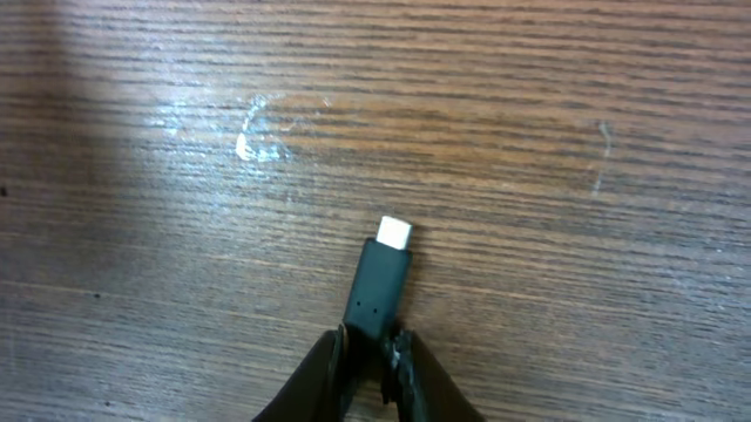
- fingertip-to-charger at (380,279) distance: 18 mm.
